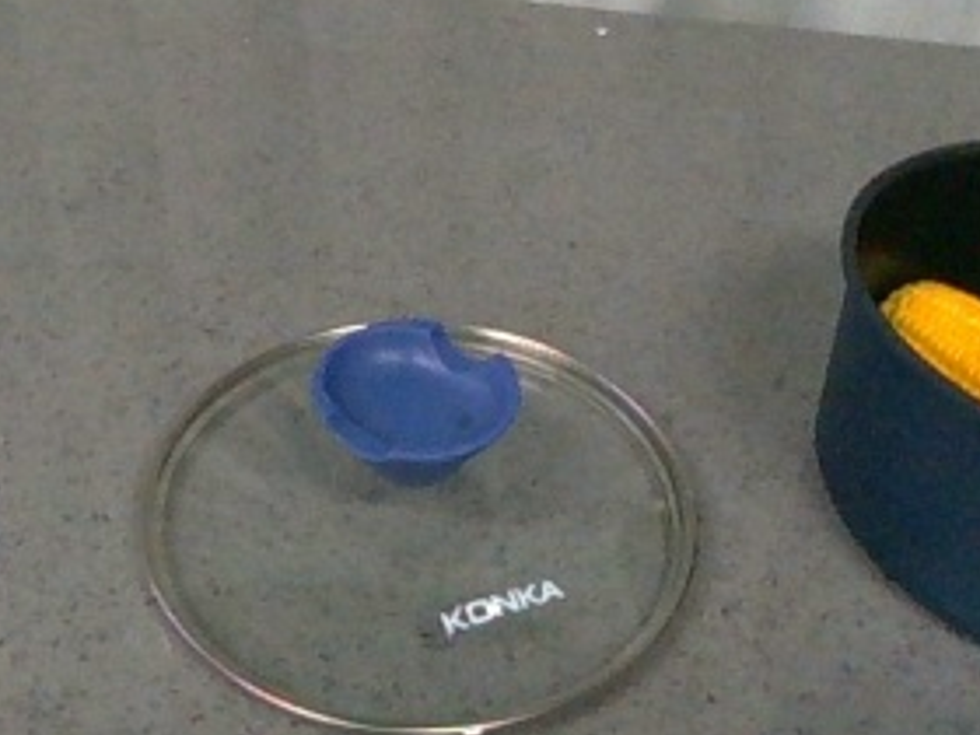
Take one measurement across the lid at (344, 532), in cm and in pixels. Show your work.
Actual size ≈ 16.8 cm
Endpoints: (141, 532), (698, 532)
Size in pixels = 698 - 141 = 557 px
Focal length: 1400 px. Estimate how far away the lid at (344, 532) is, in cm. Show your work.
Depth = focal length * actual size / size in pixels = 1400 * 16.8 / 557 = 42.2 cm
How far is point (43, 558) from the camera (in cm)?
41.1
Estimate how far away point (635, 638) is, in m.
0.389
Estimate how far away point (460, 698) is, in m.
0.371
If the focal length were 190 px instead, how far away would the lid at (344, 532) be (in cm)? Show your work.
Depth = focal length * actual size / size in pixels = 190 * 16.8 / 557 = 5.7 cm
